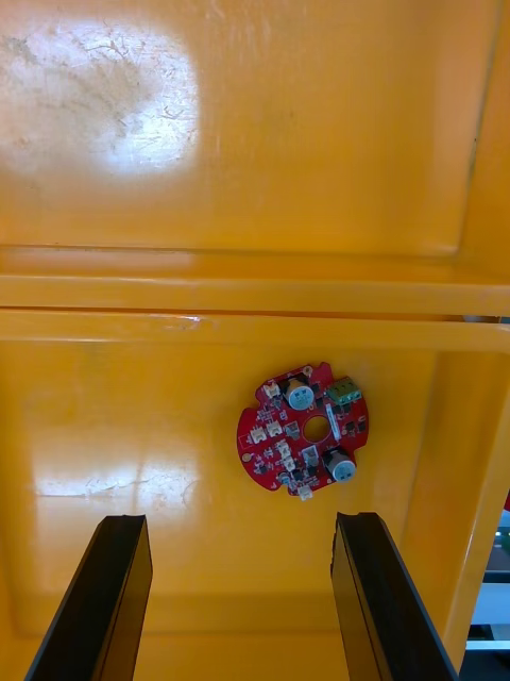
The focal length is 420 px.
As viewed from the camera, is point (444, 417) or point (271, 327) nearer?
point (271, 327)

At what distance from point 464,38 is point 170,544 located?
0.369m

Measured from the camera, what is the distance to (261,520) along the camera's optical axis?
306 millimetres

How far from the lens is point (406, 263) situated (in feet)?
0.787

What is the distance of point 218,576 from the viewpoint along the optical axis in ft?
1.051

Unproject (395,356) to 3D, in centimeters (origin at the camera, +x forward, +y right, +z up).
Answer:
(27.3, 9.9, -1.8)

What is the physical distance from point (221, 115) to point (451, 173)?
135mm

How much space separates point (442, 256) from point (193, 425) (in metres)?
0.190

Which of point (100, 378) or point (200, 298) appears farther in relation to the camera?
point (100, 378)

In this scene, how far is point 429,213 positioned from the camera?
246 mm

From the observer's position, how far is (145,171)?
0.232m

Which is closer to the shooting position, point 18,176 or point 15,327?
point 15,327

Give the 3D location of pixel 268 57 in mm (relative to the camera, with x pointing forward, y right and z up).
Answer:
(218, 12, 143)

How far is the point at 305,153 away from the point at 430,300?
0.107 m

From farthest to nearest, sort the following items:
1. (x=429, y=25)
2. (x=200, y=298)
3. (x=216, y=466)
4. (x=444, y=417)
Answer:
(x=216, y=466), (x=444, y=417), (x=429, y=25), (x=200, y=298)

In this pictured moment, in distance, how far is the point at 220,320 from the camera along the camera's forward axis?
19.3 cm

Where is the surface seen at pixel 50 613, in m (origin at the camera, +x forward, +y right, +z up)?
(0.325, -0.153, -0.223)

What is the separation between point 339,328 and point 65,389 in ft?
0.591

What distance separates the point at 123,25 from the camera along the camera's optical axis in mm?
210

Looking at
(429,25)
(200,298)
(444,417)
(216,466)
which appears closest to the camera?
(200,298)

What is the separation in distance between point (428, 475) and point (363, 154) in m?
0.213

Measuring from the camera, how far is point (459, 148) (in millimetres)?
235

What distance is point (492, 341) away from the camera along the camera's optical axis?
202mm
